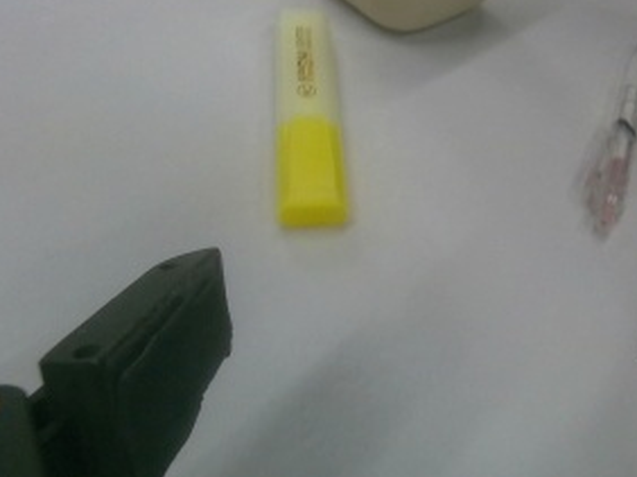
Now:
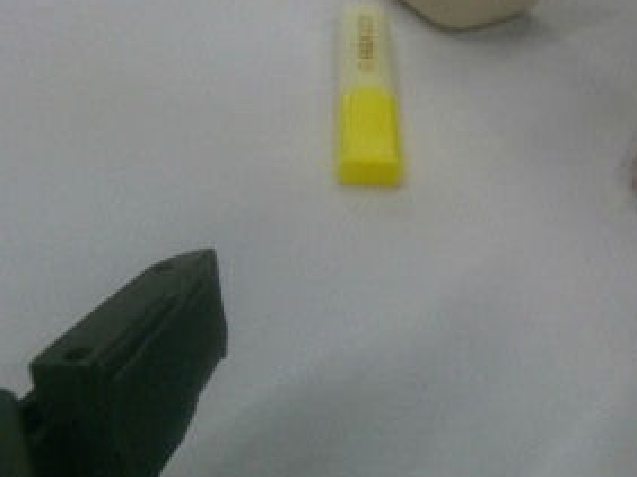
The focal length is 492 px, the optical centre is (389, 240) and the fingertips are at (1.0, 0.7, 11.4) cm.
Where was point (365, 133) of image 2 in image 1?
[306, 172]
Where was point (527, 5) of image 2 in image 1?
[478, 1]
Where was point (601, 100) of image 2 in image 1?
[556, 106]
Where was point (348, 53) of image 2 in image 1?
[286, 74]
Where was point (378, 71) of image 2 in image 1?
[318, 94]
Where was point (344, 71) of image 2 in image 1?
[282, 96]
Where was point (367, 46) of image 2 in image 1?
[306, 65]
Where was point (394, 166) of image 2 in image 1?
[338, 208]
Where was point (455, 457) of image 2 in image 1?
out of view
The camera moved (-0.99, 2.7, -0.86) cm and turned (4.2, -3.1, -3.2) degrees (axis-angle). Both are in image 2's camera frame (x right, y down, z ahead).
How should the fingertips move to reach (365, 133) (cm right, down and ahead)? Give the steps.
Same point in image 1: (306, 172)
Lens distortion: small
Without the rotation = (306, 172) rotated by (-4.2, 3.1, 3.2) degrees = (337, 205)
Parallax in y = 205 - 133 = 72 px
Pixels from centre = 205 - 240 = -35 px
Depth = (focal length × move down - pixels from centre × move ahead) / parallax = (492 × 2.7 - (-35) × (-0.86)) / 72 = (1328.4 - 30.1) / 72 = 1298.3 / 72 = 18.0 cm
Right of the camera = (x - centre x) × depth / focal length = (365 - 389) × 18.0 / 492 = -0.9 cm
Down from the camera = (y - centre y) × depth / focal length = (133 - 240) × 18.0 / 492 = -3.9 cm
From the fingertips = (right, down, depth) - fingertips = (-0.9, -3.9, 18.0) - (1.0, 0.7, 11.4) = (-1.9, -4.6, 6.6) cm
Between the fingers? no
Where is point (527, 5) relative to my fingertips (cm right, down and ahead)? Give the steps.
Same point in image 1: (478, 1)
Lens distortion: small
Without the rotation = (478, 1) rotated by (-4.2, 3.1, 3.2) degrees = (515, 47)
Parallax in y = 47 - 5 = 42 px
Pixels from centre = 47 - 240 = -193 px
Depth = (focal length × move down - pixels from centre × move ahead) / parallax = (492 × 2.7 - (-193) × (-0.86)) / 42 = (1328.4 - 165.98) / 42 = 1162.42 / 42 = 27.7 cm
Right of the camera = (x - centre x) × depth / focal length = (527 - 389) × 27.7 / 492 = 7.8 cm
Down from the camera = (y - centre y) × depth / focal length = (5 - 240) × 27.7 / 492 = -13.2 cm
From the fingertips = (right, down, depth) - fingertips = (7.8, -13.2, 27.7) - (1.0, 0.7, 11.4) = (6.8, -13.9, 16.3) cm
Between the fingers? no
